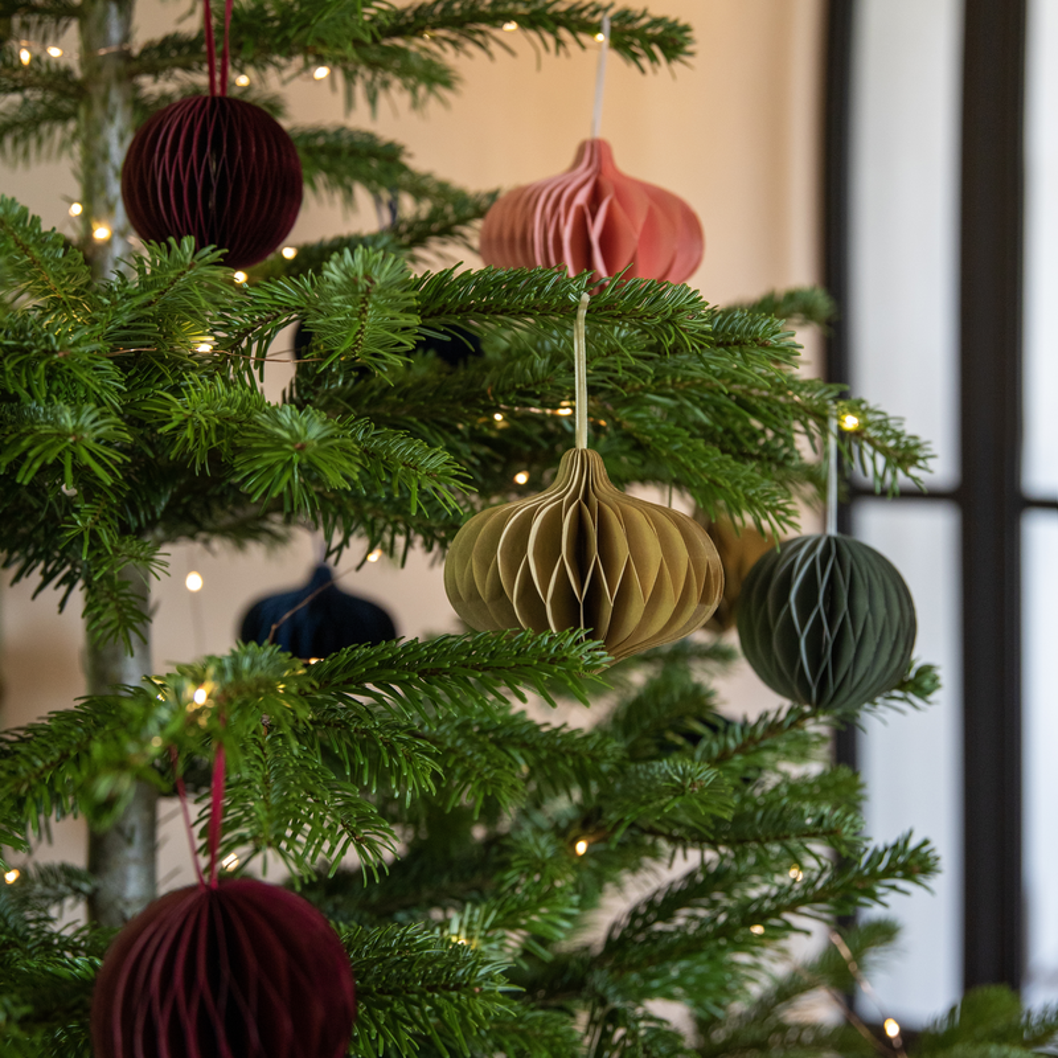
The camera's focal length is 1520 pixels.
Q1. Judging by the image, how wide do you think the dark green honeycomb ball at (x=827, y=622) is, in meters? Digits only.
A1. 0.062

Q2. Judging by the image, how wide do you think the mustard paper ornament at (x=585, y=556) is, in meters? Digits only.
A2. 0.084

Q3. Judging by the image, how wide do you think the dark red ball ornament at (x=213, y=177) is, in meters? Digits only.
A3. 0.062

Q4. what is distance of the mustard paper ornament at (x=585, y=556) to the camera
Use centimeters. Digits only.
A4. 47.8

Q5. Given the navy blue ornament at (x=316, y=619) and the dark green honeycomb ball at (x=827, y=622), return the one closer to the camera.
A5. dark green honeycomb ball

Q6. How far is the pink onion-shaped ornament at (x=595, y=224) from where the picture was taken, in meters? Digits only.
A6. 0.573

